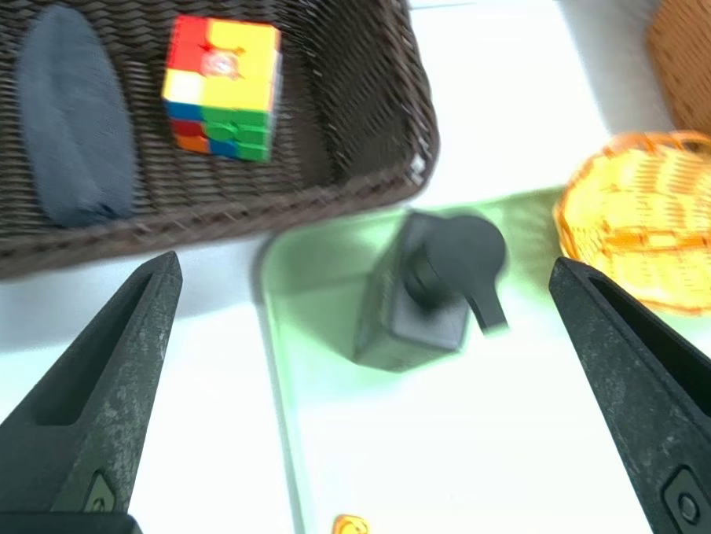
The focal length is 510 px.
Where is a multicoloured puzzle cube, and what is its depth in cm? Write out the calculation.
Pixel: (222, 65)
Edges: (165, 78), (277, 95)
Size in pixels = √((277 - 165)² + (95 - 78)²) = 113 px
Physical size ≈ 6.1 cm
Depth = focal length × physical size / size in pixels = 510 × 6.1 / 113 = 27.5 cm
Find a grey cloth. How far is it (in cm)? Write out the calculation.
Pixel: (72, 108)
Edges: (21, 127), (124, 103)
Size in pixels = √((124 - 21)² + (127 - 103)²) = 106 px
Physical size ≈ 5.5 cm
Depth = focal length × physical size / size in pixels = 510 × 5.5 / 106 = 26.5 cm
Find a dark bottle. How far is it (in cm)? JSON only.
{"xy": [436, 272], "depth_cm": 18.5}
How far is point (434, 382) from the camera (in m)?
0.311
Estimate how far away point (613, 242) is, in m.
0.329
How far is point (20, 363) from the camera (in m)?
0.296
